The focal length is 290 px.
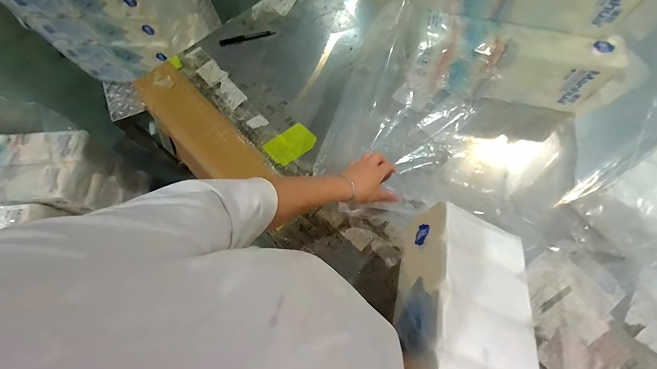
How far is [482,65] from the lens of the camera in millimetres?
590

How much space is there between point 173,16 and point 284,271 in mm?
994

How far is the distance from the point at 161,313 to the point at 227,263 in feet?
0.235

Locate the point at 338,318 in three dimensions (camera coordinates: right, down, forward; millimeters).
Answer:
(9, 121, 262)

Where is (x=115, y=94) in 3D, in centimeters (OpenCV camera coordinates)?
(-77.1, -32.5, 105.3)

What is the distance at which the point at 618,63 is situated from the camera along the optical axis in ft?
1.756

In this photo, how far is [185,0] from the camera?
101.0 cm

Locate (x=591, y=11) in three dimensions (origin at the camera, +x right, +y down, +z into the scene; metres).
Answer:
(0.468, -0.308, 0.517)

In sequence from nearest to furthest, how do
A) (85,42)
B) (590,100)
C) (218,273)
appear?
(218,273) < (590,100) < (85,42)

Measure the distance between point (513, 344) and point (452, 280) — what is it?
0.297 ft

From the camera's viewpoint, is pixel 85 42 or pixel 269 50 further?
pixel 85 42

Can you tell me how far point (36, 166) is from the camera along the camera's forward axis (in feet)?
3.082

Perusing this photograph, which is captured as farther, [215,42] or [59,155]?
[59,155]

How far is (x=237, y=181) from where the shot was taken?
336mm

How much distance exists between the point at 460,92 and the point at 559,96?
188 millimetres

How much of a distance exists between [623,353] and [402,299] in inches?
16.71

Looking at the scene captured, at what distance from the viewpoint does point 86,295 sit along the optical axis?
0.158m

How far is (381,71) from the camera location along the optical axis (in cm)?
53.1

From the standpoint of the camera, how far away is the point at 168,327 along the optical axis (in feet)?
0.564

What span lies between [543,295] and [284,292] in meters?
0.513

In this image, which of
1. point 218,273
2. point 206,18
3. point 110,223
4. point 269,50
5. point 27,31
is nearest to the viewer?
point 110,223

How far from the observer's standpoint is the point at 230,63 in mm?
735

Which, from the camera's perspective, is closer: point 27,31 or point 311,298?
point 311,298
